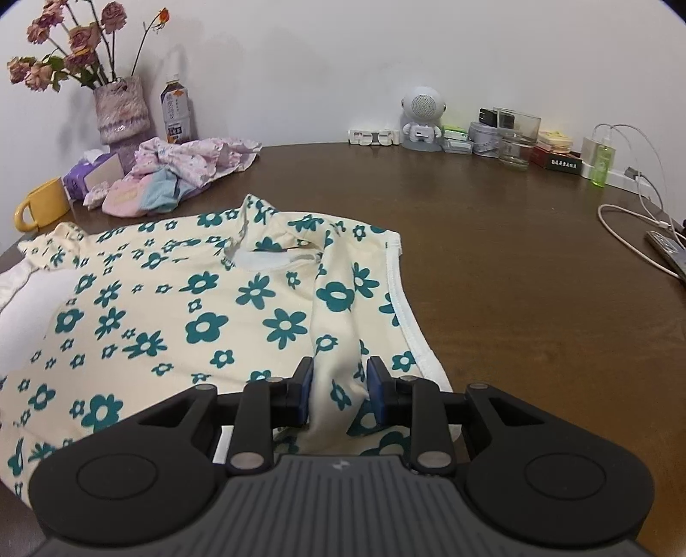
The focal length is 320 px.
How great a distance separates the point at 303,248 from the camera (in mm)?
256

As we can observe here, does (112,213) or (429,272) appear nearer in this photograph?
(429,272)

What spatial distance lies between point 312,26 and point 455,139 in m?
0.375

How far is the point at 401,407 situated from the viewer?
93mm

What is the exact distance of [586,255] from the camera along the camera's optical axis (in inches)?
10.47

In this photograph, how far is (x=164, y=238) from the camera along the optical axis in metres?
0.291

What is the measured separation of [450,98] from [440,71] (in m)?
0.064

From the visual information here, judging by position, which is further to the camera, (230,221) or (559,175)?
(559,175)

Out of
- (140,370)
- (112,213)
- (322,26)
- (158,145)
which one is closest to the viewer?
(140,370)

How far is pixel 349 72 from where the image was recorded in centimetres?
54.6

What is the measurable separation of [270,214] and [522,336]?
0.744ft

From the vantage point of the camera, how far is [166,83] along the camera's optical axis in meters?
0.513

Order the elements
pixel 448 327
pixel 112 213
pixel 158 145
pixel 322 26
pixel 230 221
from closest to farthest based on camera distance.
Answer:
pixel 448 327
pixel 230 221
pixel 112 213
pixel 158 145
pixel 322 26

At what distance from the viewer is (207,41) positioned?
1.640 feet

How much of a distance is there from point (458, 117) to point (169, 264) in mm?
622

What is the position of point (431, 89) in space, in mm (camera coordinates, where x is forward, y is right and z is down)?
(510, 168, -385)

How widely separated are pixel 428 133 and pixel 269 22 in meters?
0.413

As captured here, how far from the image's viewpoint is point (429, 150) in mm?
565

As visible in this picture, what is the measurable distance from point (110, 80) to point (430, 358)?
81.4 cm

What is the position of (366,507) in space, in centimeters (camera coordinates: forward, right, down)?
(4.4, 0.4, 3.6)

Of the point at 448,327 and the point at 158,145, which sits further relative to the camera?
the point at 158,145

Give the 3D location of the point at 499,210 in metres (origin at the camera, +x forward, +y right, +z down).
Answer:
(0.345, 0.188, -0.097)

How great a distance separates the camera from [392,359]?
0.526 ft
